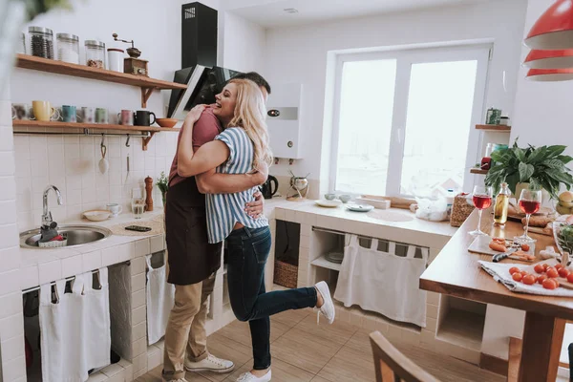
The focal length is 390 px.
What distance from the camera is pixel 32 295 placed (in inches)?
77.2

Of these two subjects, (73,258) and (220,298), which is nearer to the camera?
(73,258)

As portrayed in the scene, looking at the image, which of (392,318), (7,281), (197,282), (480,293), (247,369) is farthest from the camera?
(392,318)

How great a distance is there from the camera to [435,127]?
10.1ft

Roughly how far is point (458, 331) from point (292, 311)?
1.17 meters

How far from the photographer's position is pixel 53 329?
5.56 feet

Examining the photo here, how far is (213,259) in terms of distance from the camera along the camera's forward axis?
6.32 feet

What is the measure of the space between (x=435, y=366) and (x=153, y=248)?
70.7 inches

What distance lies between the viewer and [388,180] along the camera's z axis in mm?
3316

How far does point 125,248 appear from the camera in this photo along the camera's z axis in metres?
1.94

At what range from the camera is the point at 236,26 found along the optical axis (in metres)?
3.29

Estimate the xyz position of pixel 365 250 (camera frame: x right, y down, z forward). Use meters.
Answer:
(0.55, 0.42, 2.71)

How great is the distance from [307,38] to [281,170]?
1204mm

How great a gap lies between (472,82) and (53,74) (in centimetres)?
280

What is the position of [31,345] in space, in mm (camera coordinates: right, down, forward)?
(-1325, 803, 2018)

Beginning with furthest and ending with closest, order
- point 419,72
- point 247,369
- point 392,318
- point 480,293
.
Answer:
point 419,72
point 392,318
point 247,369
point 480,293

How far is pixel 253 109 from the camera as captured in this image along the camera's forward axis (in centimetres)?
173

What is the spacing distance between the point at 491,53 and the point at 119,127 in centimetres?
260

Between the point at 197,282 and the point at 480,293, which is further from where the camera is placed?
the point at 197,282

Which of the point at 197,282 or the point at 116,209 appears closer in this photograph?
the point at 197,282

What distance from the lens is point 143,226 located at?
88.3 inches

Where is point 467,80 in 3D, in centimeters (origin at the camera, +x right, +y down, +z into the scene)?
(137, -83, 293)

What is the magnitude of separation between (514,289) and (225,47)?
9.32 ft
